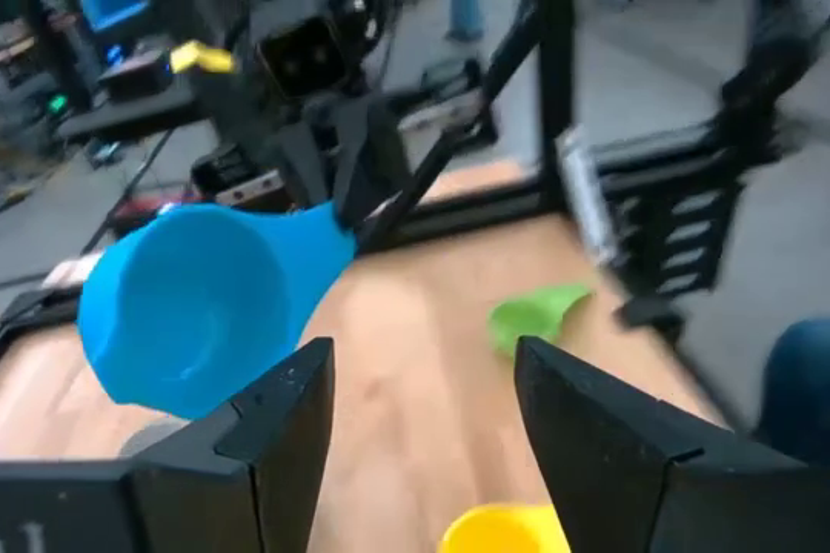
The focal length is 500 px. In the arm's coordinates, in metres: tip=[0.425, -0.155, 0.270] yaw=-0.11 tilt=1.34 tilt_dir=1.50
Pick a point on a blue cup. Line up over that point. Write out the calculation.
Blue cup: at (194, 307)
Going straight down, the gripper lands: below the picture
Offset right in the picture ≈ -0.078 m
Offset up in the picture ≈ 0.056 m
Picture right, in the arm's axes = (cos(yaw), sin(yaw)) = (cos(-0.11), sin(-0.11)) = (0.994, -0.110)
Picture up, in the arm's axes = (-sin(yaw), cos(yaw)) = (0.110, 0.994)
Move = offset right · picture right + offset up · picture up = -0.078 · (0.994, -0.110) + 0.056 · (0.110, 0.994) = (-0.071, 0.064) m
Goal = tip + move = (0.425, -0.155) + (-0.071, 0.064) = (0.354, -0.091) m
Length of the move = √((-0.071)² + 0.064²) = 0.096 m
Already lined up (within 0.02 m)? 0.096 ≥ 0.02, so no
